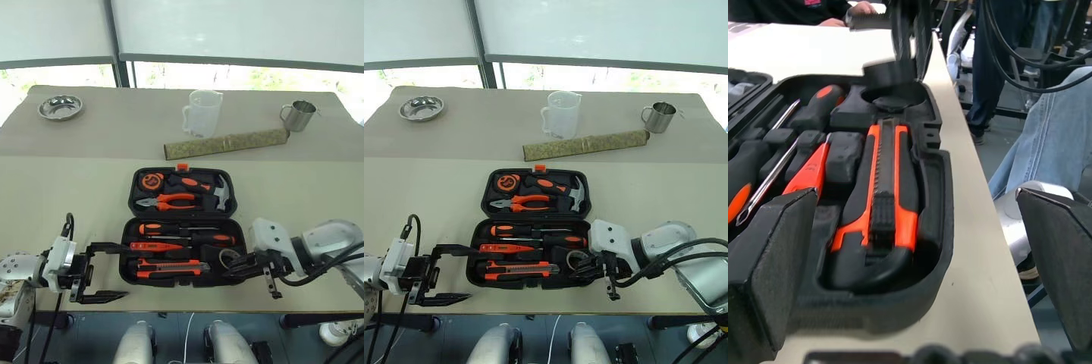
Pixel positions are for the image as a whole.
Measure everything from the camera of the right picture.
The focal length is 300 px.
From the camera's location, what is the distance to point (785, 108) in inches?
10.04

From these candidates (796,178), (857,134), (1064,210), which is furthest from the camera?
(857,134)

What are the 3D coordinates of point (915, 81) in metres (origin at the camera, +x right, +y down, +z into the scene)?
(0.005, -0.089, 0.268)

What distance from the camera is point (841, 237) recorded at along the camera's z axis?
0.431ft

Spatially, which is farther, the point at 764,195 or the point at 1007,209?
the point at 1007,209

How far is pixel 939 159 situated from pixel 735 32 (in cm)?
65.0

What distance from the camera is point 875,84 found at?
26.8cm

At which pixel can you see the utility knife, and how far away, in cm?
(887, 189), 15.2 cm

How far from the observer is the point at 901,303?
0.335 ft

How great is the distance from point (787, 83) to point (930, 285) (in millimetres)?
242

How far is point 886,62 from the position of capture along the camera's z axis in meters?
0.253

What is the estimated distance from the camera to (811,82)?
11.28 inches

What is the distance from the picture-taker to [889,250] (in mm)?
127

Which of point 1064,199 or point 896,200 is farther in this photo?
point 896,200

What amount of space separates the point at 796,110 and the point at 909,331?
0.674 feet

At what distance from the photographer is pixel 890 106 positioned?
0.828 ft

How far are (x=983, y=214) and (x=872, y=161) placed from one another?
0.243ft

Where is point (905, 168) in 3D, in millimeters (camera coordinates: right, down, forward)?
(-3, -8, 172)
